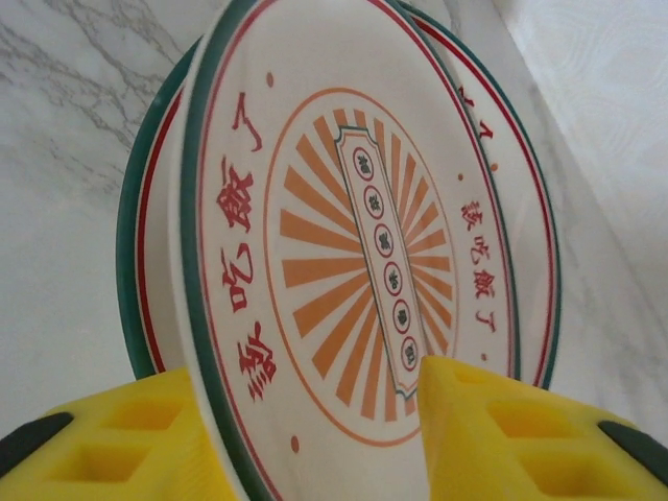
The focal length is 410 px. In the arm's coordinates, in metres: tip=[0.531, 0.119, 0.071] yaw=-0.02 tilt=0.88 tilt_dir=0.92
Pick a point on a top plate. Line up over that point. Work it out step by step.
Top plate: at (344, 209)
Spot straight below the gripper: (285, 363)
Gap right in the image: about 0.027 m
Gap up in the image: about 0.051 m
Image right, in the arm's axes = (cos(yaw), sin(yaw)) = (cos(-0.02), sin(-0.02)) = (1.000, -0.020)
Image up, in the arm's axes = (-sin(yaw), cos(yaw)) = (0.020, 1.000)
Move = gap right * image right + gap up * image up = 0.027 * (1.000, -0.020) + 0.051 * (0.020, 1.000) = (0.028, 0.050) m
Goal = tip + move = (0.531, 0.119) + (0.028, 0.050) = (0.559, 0.169) m
Distance to move = sqrt(0.028^2 + 0.050^2) = 0.057 m
Lined up before moving (within 0.02 m)? 0.057 >= 0.02, so no
